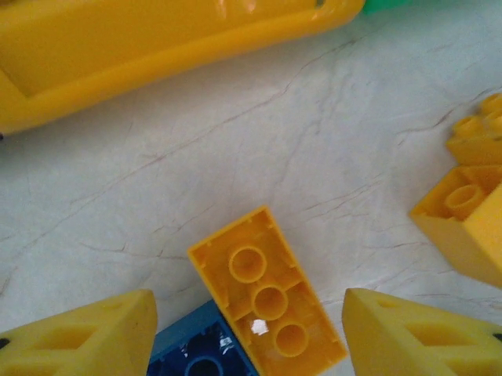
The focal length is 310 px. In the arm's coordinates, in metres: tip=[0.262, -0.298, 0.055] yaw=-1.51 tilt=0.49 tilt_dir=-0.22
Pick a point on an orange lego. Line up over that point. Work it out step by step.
Orange lego: pixel (252, 273)
Where the gripper would land: (242, 290)
Offset right in the image ~ 0.004 m
Offset up in the image ~ 0.006 m
Image right, in the arm's axes = (cos(yaw), sin(yaw)) = (cos(-1.51), sin(-1.51)) = (0.061, -0.998)
Image up, in the arm's axes = (-sin(yaw), cos(yaw)) = (0.998, 0.061)
Move = offset right * image right + offset up * image up = 0.004 * (0.061, -0.998) + 0.006 * (0.998, 0.061) = (0.006, -0.004) m
Goal = tip + move = (0.262, -0.298) + (0.006, -0.004) = (0.268, -0.302) m
Distance to move = sqrt(0.006**2 + (-0.004)**2) = 0.007 m
Already lined up (within 0.02 m)? 0.007 < 0.02, so yes
